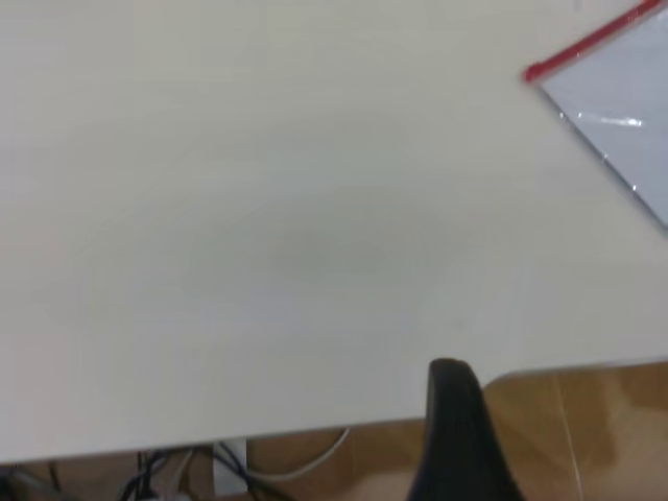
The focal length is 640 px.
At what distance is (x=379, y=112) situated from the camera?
1.744ft

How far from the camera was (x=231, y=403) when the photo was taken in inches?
17.60

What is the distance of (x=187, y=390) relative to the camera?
45.0cm

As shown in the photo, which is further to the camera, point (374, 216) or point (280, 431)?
point (374, 216)

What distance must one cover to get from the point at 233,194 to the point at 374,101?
0.142 m

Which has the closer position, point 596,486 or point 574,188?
point 574,188

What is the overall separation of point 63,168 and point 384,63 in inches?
10.93

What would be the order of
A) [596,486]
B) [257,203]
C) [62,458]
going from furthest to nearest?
[596,486], [257,203], [62,458]

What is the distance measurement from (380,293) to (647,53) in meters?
0.315

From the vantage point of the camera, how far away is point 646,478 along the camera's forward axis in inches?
47.22

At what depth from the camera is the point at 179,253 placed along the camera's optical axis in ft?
1.601

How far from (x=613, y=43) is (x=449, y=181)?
196mm

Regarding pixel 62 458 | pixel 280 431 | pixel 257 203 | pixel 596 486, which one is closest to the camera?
pixel 280 431

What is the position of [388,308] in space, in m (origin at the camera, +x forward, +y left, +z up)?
(0.471, -0.035, -0.037)

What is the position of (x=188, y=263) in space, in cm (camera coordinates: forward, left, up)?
(48.5, 11.6, -0.4)

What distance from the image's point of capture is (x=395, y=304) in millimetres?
473

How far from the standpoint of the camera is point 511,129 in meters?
0.525

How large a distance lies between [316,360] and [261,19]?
0.308 meters

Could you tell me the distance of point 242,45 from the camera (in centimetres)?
55.6

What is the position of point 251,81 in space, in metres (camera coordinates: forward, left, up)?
(0.543, 0.076, 0.149)

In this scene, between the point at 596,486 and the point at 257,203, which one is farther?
the point at 596,486

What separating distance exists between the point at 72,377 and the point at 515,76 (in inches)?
16.55

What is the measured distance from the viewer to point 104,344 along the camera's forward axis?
463 millimetres
